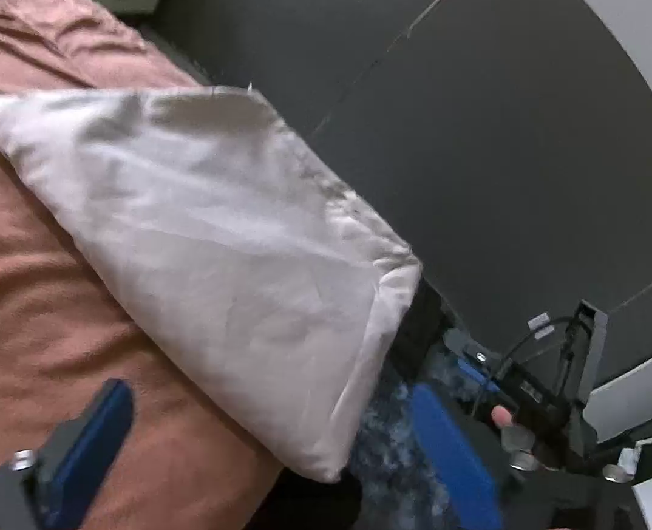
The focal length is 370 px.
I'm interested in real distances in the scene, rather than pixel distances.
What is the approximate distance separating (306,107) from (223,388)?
1154mm

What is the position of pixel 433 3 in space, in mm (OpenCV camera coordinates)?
(344, -758, 869)

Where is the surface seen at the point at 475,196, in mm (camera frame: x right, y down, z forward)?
(473, -214, 1099)

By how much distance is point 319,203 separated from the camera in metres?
0.390

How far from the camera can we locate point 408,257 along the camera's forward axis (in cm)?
43.8

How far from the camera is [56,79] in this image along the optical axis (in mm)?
281

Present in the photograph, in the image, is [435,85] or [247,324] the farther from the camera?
[435,85]

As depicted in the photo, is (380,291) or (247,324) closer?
(247,324)

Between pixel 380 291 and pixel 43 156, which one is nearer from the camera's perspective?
pixel 43 156

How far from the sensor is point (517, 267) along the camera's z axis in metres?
1.131

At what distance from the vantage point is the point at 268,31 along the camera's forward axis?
3.608 ft

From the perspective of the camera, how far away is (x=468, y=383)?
48.79 inches

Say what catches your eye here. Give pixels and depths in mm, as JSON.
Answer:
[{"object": "folded cloth", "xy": [206, 244], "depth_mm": 255}]

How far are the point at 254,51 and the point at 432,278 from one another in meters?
1.023

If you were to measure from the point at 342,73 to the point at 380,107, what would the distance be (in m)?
0.167

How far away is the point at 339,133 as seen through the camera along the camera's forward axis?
3.910 feet

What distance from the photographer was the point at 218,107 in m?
0.347

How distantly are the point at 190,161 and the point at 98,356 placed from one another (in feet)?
0.588
